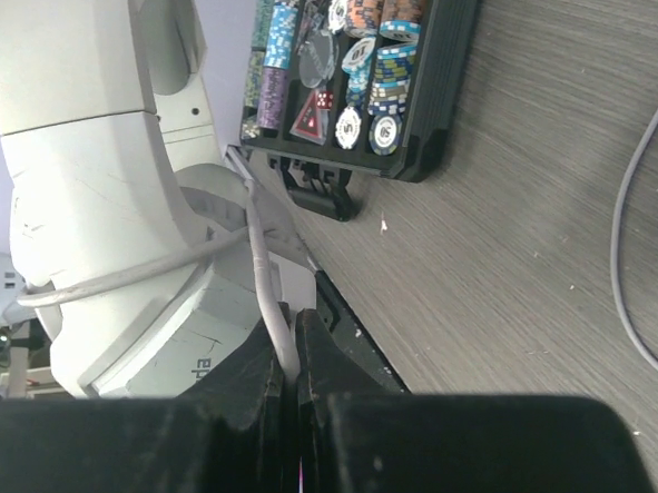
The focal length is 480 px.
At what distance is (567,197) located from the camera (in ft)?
1.119

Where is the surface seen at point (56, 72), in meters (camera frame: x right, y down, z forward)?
(-0.073, -0.047, 0.126)

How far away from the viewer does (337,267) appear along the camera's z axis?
1.811 ft

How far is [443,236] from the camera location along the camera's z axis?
430mm

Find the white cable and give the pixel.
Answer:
(265, 263)

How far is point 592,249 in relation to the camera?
0.326 metres

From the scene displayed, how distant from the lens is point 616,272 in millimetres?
310

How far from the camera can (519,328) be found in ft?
1.199

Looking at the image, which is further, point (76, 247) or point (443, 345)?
point (443, 345)

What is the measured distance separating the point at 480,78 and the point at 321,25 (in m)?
0.186

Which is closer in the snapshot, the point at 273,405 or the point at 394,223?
the point at 273,405

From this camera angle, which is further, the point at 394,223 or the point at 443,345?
the point at 394,223

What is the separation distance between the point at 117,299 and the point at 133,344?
0.54 inches

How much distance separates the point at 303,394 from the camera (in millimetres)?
84

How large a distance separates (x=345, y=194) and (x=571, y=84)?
225mm

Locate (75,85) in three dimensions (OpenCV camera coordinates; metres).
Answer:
(-0.068, -0.043, 0.126)

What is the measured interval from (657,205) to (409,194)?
20.9 cm

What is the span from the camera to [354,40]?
1.527 ft
